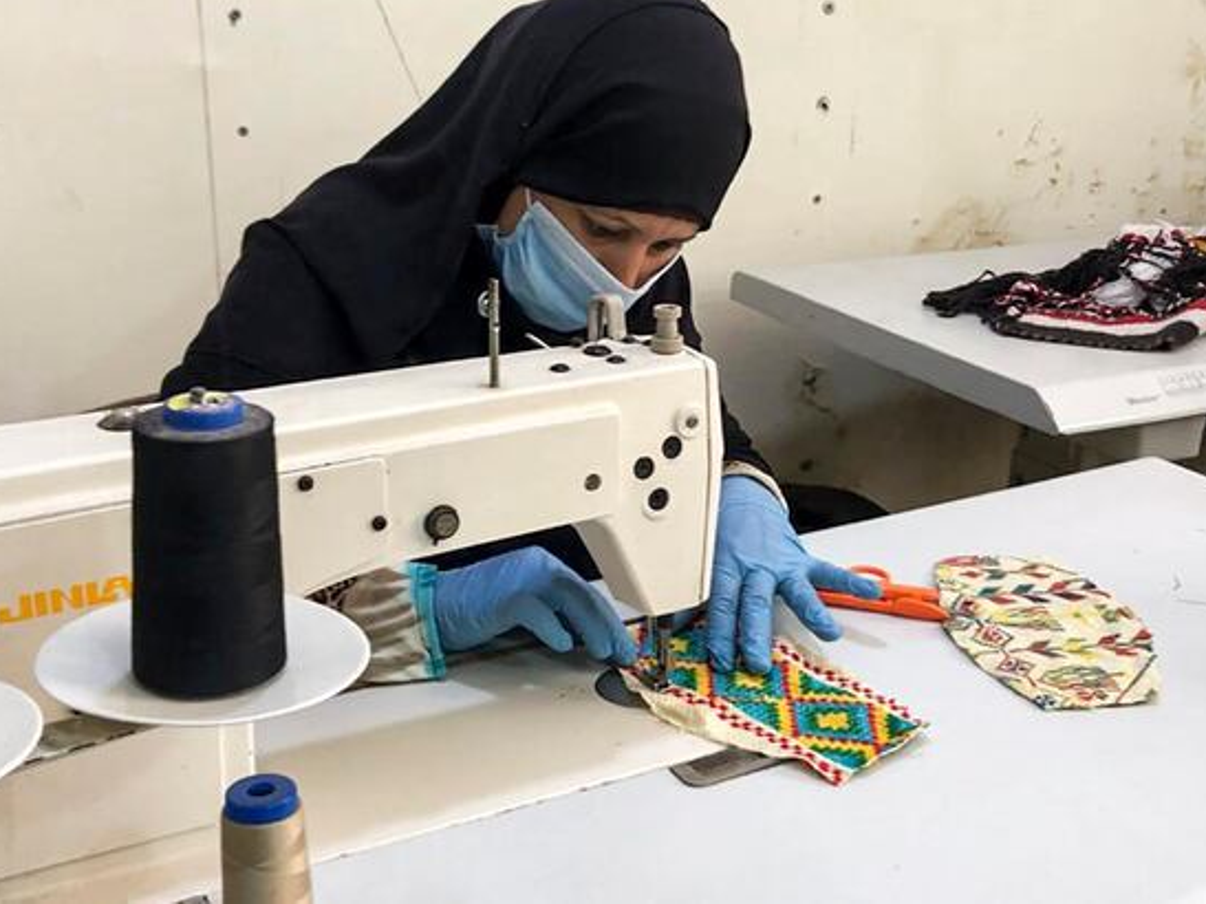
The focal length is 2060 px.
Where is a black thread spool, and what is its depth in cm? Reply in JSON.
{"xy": [206, 547], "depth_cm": 93.9}
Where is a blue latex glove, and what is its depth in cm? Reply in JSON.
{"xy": [528, 607], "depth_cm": 130.4}
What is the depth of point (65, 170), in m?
1.88
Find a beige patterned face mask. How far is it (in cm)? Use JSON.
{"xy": [1048, 631], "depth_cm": 135.3}
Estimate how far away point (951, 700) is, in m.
1.28
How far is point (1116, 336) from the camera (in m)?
1.91
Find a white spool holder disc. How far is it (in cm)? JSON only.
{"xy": [122, 697], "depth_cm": 94.1}
